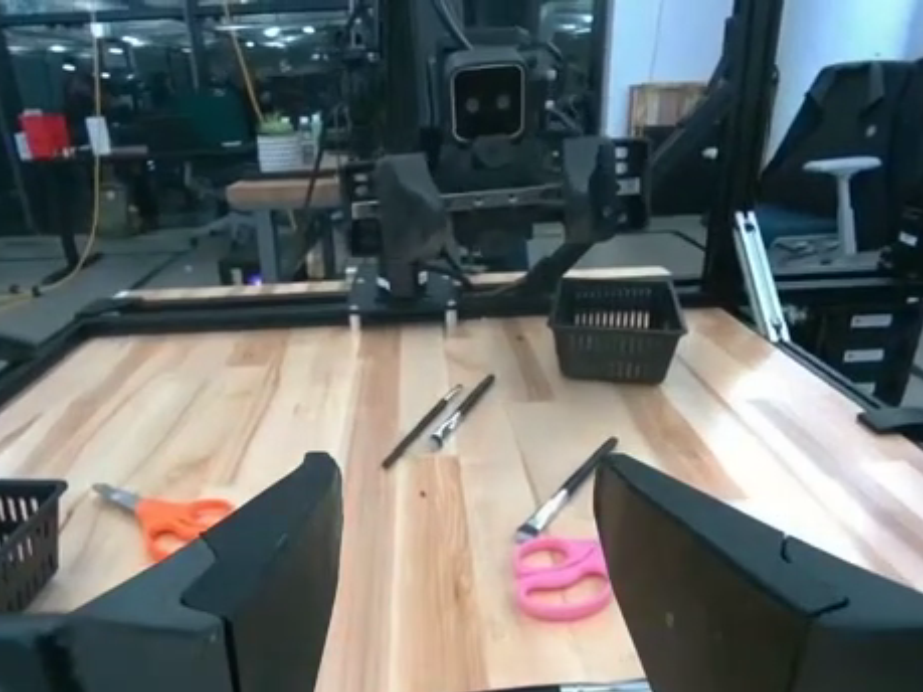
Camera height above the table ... 24.9 cm.
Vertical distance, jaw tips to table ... 18.7 cm.
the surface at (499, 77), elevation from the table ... 24.8 cm.
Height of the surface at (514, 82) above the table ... 24.5 cm.
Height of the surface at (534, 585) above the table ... 0.0 cm.
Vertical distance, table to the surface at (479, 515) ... 0.0 cm.
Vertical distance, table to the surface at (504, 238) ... 15.5 cm.
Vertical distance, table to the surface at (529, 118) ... 22.5 cm.
